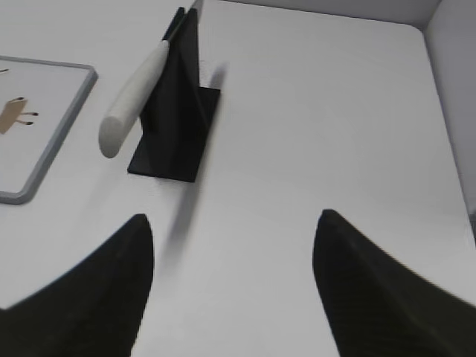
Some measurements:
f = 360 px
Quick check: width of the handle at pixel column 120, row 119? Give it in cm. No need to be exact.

2 cm.

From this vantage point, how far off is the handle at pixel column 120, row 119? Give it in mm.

262 mm.

